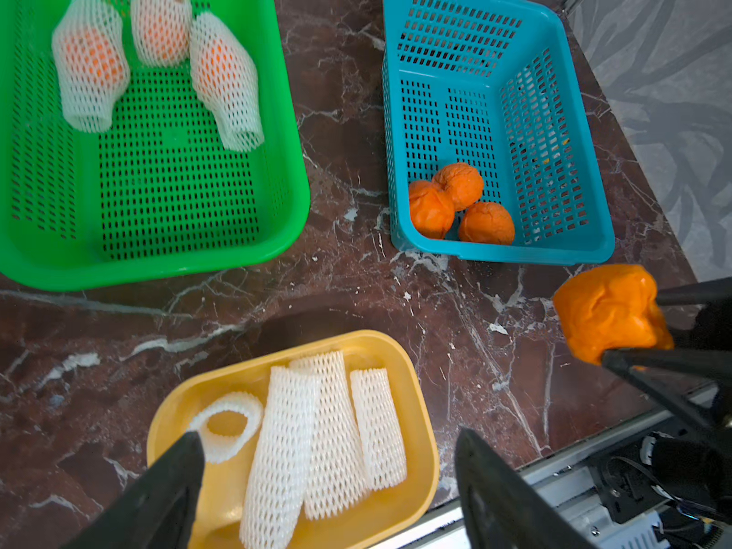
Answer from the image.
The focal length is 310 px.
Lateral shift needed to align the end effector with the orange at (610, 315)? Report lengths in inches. The side offset from the fingertips to the orange at (610, 315) works out to 7.5 in right.
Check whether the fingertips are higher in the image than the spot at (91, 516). Yes.
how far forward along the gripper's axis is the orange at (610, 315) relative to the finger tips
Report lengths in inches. The forward distance from the fingertips along the tool axis to the orange at (610, 315) is 4.3 in.
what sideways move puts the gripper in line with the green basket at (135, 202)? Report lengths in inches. Lining my fingers up with the green basket takes a sideways move of 8.7 in left.
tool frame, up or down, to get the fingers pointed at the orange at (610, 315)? In the end effector's frame, pointing straight at the orange at (610, 315) requires the gripper to move down.
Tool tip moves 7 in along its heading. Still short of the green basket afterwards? Yes.
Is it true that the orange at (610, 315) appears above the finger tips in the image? Yes.
